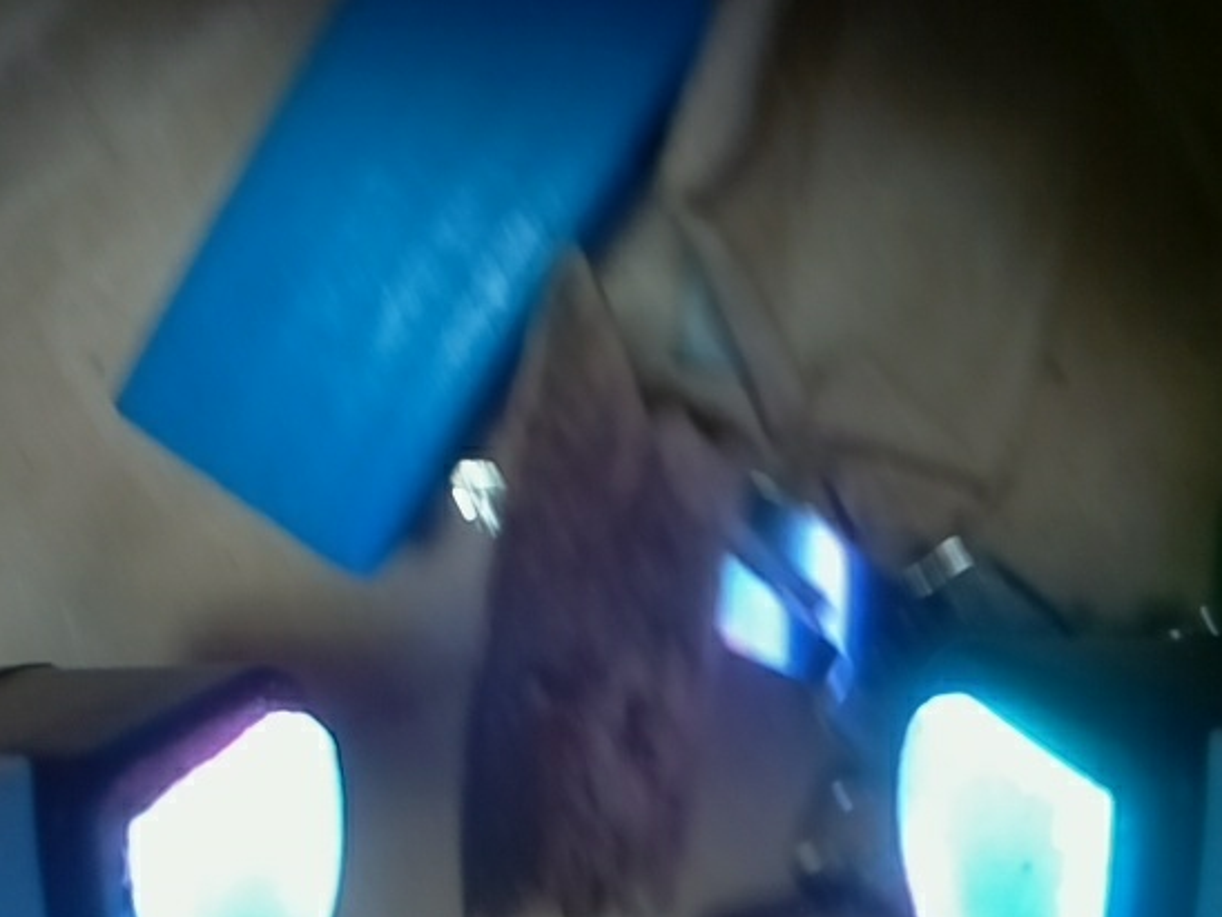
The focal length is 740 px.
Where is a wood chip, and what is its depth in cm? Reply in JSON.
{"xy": [589, 668], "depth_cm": 8.2}
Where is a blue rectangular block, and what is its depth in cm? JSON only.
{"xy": [411, 224], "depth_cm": 7.3}
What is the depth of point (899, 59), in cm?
7.9
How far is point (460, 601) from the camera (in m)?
0.082
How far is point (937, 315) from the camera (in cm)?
8.1
